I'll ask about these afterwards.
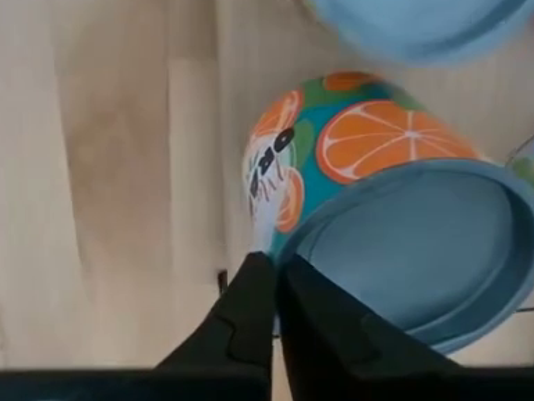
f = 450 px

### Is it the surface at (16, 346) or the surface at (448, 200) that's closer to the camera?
The surface at (448, 200) sits closer.

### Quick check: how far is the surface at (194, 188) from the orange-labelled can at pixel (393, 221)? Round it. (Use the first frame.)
The distance is about 0.11 meters.

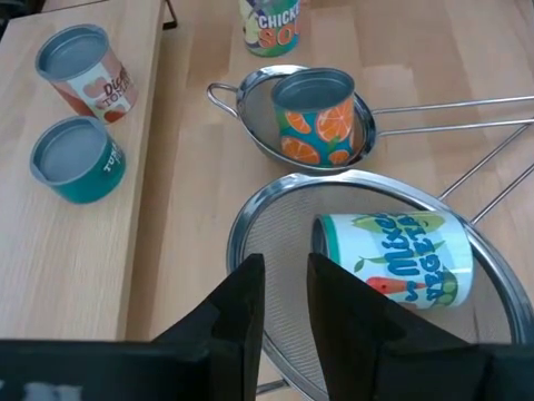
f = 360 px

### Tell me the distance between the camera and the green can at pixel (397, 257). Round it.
Its depth is about 0.22 meters.

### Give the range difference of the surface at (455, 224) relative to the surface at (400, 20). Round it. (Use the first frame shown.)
Around 0.03 meters deeper.

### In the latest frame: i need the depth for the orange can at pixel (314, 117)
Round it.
Roughly 0.27 meters from the viewpoint.

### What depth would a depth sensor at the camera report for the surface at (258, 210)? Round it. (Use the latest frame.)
Looks like 0.24 meters.

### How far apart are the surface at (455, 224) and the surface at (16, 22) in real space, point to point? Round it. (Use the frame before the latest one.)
Roughly 0.17 meters.

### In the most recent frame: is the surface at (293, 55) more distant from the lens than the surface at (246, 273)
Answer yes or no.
Yes.

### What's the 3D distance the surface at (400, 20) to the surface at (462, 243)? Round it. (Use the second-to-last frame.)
Best guess: 0.06 meters.

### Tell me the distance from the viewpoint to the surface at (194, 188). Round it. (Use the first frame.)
The depth is 0.21 meters.

